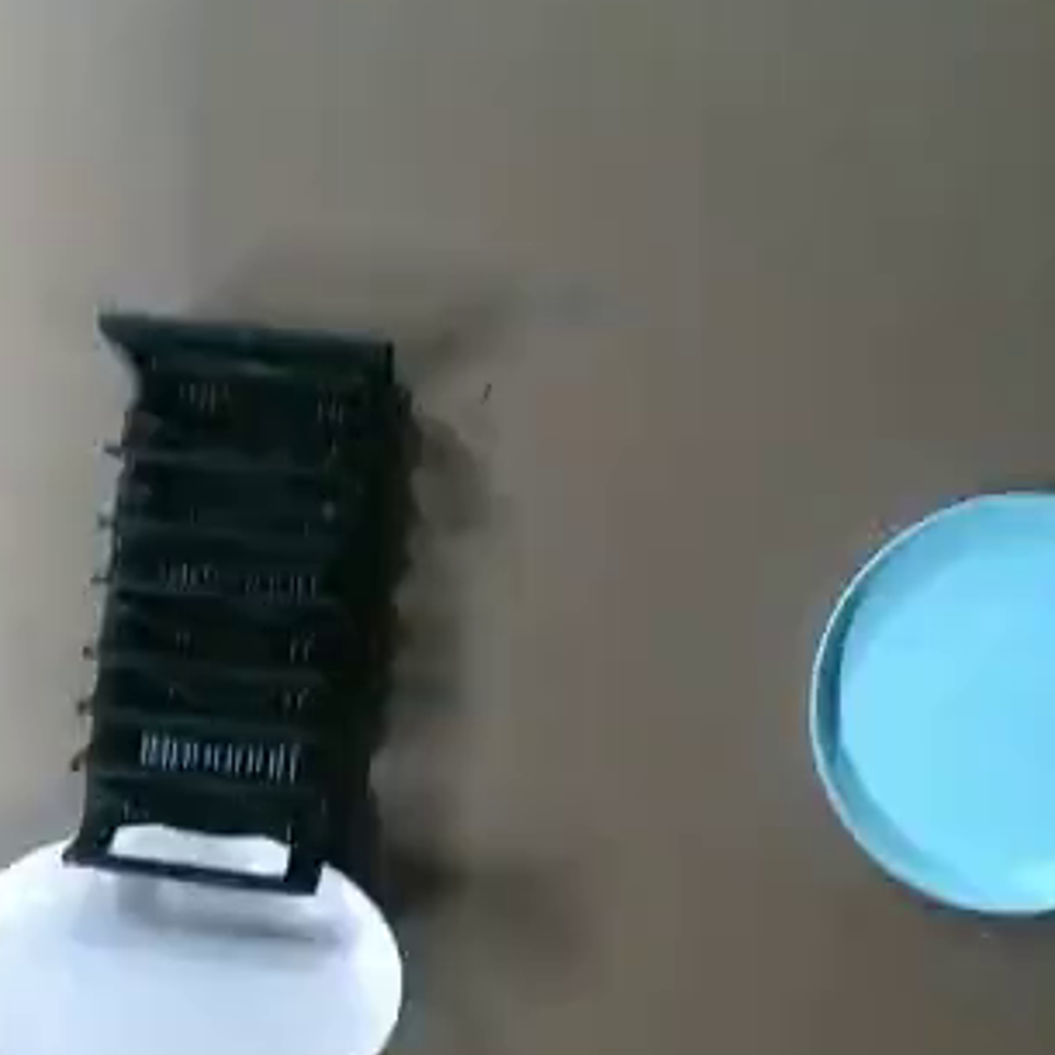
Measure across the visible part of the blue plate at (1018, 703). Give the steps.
Physical size ≈ 18.6 cm
Edge pixels: (1023, 492), (1023, 911)
Apparent size = 911 − 492 = 419 px
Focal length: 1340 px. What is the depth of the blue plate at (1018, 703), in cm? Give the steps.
Distance = focal length × physical size ÷ apparent size = 1340 × 18.6 ÷ 419 = 59.5 cm
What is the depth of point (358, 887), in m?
0.57
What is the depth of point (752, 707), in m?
0.61
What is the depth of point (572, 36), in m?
0.59
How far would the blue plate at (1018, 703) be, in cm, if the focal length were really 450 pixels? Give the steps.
Distance = focal length × physical size ÷ apparent size = 450 × 18.6 ÷ 419 = 20.0 cm
